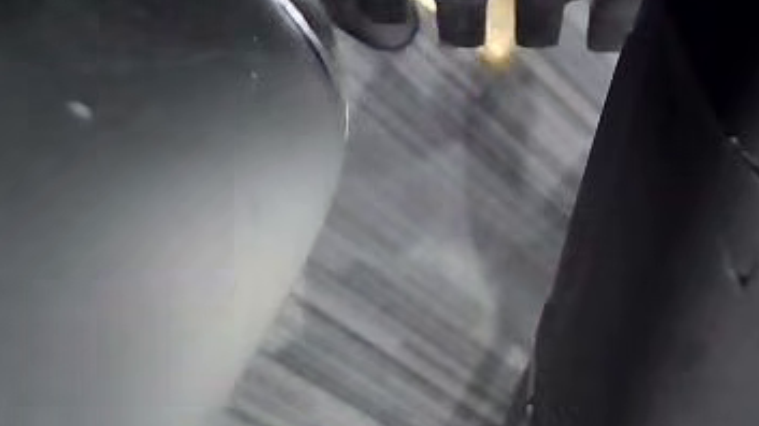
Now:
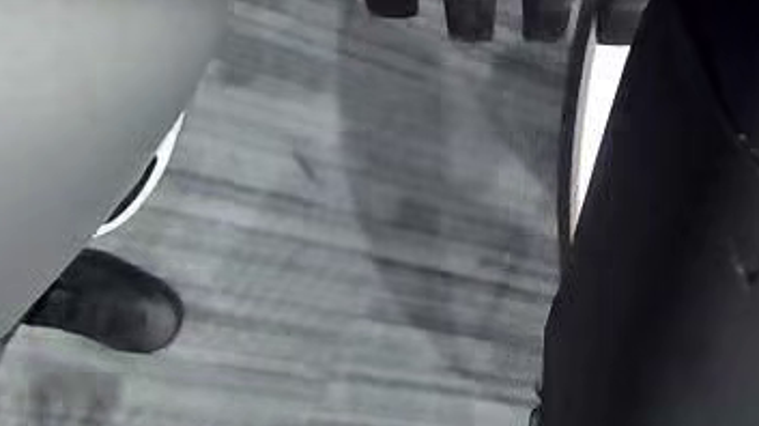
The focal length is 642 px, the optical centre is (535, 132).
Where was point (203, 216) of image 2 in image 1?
hidden
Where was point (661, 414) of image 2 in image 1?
on the gripper
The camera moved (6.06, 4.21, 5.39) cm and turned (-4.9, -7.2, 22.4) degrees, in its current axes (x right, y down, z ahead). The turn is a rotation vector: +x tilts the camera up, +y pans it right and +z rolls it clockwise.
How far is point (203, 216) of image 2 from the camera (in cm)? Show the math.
Same point in image 1: hidden, so can't triangulate
Depth by eye ≈ 61.2 cm
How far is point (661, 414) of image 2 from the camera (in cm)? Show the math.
Same point in image 1: it moves with the camera, so can't triangulate
Depth by eye ≈ 5.9 cm
